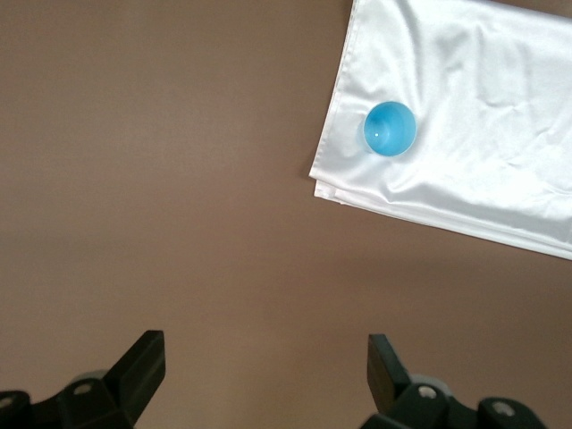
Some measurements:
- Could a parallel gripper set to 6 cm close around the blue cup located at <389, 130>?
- No
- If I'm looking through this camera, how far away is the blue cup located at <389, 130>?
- Close to 49.6 cm.
